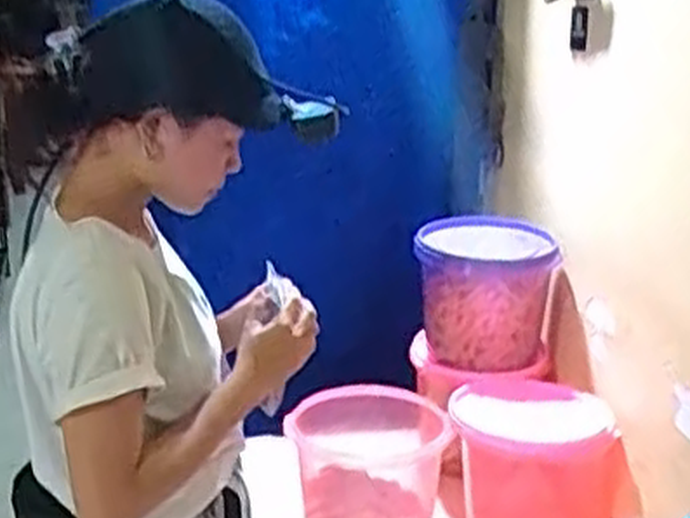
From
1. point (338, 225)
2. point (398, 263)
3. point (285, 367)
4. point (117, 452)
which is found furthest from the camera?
point (398, 263)

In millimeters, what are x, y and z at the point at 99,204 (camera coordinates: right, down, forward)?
(-293, -65, 1219)

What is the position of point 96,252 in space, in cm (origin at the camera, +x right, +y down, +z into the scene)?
(-24.6, -0.6, 100.8)

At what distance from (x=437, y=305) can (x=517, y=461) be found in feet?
0.838

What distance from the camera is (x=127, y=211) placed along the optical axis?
121.9cm

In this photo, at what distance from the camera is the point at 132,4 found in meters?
1.016

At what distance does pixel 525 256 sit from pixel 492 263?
0.163 feet

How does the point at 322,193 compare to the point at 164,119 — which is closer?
the point at 164,119

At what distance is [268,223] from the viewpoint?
1.221 meters

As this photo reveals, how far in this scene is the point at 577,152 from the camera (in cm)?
157.6

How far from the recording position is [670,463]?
1.262 m

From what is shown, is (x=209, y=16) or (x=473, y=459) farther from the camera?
(x=473, y=459)

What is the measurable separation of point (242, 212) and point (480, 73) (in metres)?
0.746

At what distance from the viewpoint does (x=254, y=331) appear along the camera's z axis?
3.823ft

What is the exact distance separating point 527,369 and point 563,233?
0.756ft

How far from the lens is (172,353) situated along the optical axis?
1.048 metres

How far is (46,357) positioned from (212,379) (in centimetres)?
17.9

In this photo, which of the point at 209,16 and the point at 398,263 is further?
the point at 398,263

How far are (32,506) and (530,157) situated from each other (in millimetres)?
964

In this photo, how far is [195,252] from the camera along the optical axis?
122.3cm

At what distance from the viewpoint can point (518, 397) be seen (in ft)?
4.624

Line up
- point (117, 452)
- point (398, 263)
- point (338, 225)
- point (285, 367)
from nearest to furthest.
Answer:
1. point (117, 452)
2. point (285, 367)
3. point (338, 225)
4. point (398, 263)

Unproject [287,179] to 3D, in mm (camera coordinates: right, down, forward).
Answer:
(-67, -92, 1185)
